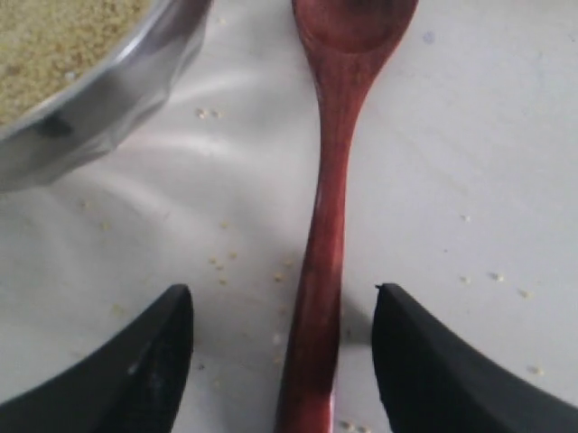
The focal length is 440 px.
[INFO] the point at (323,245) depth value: 13.6 centimetres
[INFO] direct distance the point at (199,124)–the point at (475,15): 10.2 centimetres
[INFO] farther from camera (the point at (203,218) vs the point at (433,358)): the point at (203,218)
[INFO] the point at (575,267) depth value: 13.5 centimetres
